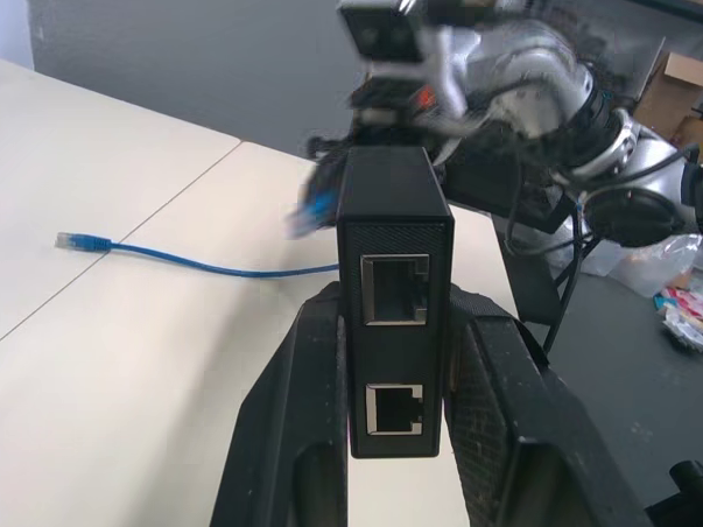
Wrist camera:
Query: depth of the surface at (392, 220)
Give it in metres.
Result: Estimated at 0.077 metres.
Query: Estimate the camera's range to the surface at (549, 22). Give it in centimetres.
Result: Approximately 28.9 centimetres.
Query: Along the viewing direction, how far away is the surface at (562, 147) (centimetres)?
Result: Approximately 32.7 centimetres.
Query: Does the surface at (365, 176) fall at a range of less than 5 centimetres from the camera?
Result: No.
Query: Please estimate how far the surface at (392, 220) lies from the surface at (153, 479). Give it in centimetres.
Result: Around 23.4 centimetres, point to point.
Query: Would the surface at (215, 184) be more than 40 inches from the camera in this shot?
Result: No.
